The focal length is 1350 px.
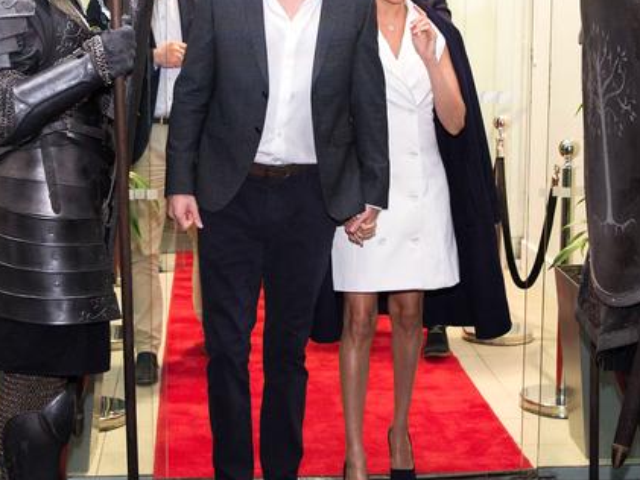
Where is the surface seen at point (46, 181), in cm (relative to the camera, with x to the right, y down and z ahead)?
(-55, -12, 272)

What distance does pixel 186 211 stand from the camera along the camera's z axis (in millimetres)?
3167

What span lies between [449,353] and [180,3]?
55.0 inches

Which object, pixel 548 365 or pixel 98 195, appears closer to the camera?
pixel 98 195

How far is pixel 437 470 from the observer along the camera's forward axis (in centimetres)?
387

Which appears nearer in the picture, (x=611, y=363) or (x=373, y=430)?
(x=611, y=363)

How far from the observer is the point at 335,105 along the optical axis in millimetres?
3186

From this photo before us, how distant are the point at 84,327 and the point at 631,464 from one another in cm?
179

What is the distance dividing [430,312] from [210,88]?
1.02 meters

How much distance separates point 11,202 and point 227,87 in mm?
653

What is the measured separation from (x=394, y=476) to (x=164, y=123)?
1160mm

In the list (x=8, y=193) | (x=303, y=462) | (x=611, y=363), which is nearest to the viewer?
(x=8, y=193)

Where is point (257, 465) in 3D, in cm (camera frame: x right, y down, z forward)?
(-18, 65, 392)

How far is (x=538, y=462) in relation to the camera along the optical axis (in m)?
3.86

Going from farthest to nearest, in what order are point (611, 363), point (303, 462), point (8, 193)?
point (303, 462) → point (611, 363) → point (8, 193)

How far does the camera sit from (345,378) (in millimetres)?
3552

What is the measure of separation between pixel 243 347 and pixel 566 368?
1116 mm

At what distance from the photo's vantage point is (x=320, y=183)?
3223 millimetres

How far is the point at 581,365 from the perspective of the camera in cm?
384

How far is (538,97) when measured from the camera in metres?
3.86

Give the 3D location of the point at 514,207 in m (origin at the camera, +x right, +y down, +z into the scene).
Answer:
(0.58, -0.10, 4.04)

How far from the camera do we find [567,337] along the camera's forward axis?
3.91 m

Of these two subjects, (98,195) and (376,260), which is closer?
(98,195)
